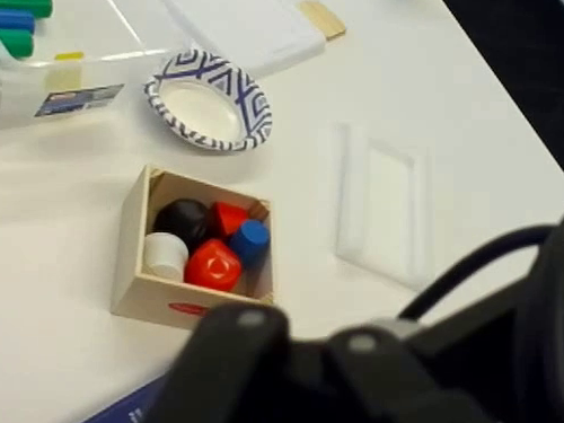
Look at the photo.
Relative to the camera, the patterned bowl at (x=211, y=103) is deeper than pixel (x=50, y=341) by 26.9 cm.
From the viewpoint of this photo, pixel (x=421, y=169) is 111.6 cm away.
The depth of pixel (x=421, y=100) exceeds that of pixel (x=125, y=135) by 32.8 cm.
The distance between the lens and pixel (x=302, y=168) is 100.6 cm.
